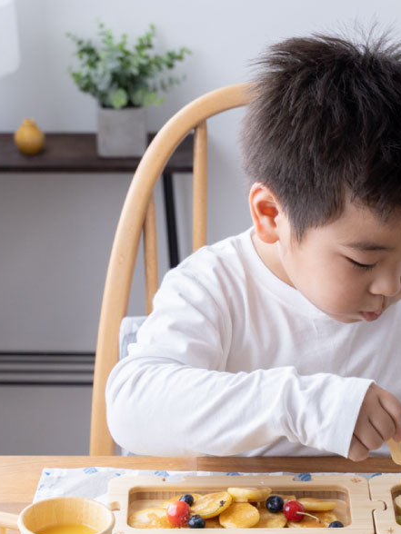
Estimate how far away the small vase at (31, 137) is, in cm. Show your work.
Endpoints: (29, 118), (29, 155)
Real size ≈ 7.4 cm
Size in pixels = 155 − 118 = 37 px
Focal length ≈ 980 px
Distance = focal length × real size / size in pixels = 980 × 7.4 / 37 = 196.0 cm
